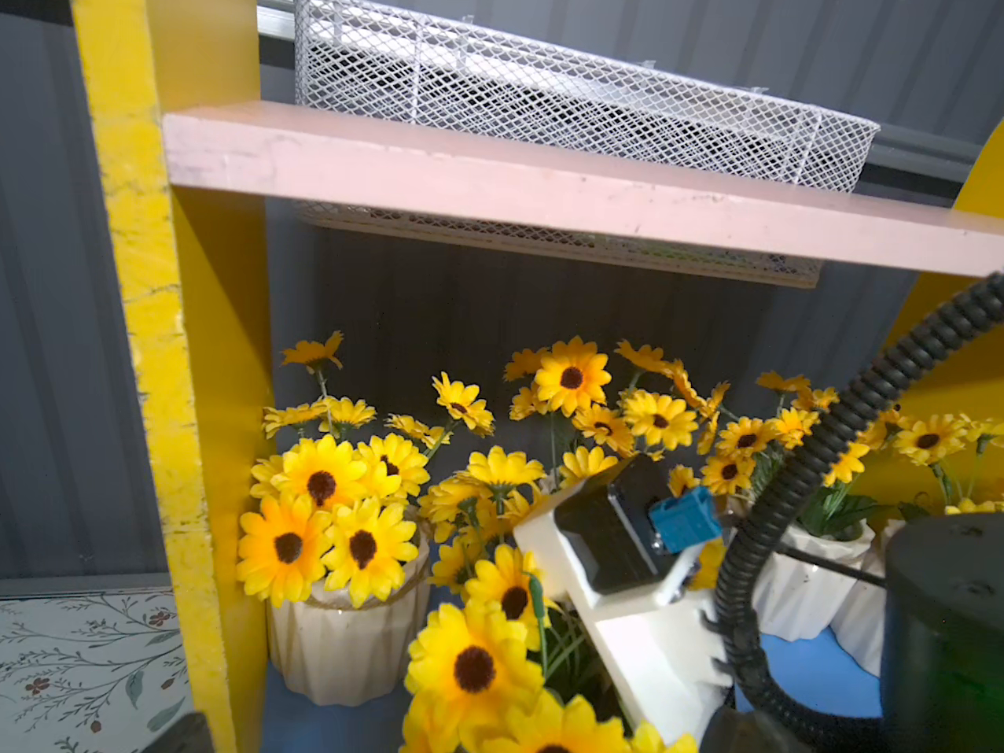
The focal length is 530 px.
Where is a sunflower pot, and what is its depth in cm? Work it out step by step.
Location: (337, 649)
Edge pixels: (282, 676), (429, 596)
Apparent span = √((429 - 282)² + (676 - 596)²) = 167 px
Real span ≈ 8.7 cm
Distance = focal length × real span / apparent span = 530 × 8.7 / 167 = 27.6 cm
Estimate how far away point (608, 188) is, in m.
0.130
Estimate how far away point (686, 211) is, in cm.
13.7
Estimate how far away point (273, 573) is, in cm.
18.9
